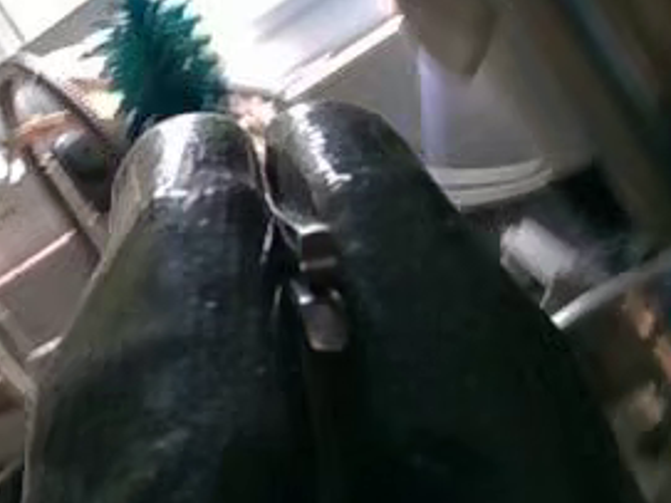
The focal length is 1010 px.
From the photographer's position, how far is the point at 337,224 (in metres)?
0.074

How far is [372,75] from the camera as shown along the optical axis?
65.3cm

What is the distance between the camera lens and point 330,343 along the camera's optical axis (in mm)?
68

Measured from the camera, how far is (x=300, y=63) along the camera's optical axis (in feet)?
2.235

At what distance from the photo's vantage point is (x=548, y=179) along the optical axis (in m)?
0.488

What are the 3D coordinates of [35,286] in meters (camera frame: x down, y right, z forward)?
(0.024, -0.206, 0.666)

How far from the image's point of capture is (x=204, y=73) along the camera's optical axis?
18.59 inches

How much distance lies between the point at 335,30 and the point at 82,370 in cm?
62.6

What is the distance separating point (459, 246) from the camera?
7.3 cm

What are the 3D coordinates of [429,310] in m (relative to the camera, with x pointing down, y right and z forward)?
(0.004, 0.006, 0.067)

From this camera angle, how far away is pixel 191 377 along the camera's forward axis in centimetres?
6.0

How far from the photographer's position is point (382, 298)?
2.69 inches

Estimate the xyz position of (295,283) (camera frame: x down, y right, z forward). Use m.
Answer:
(0.002, -0.003, 0.071)
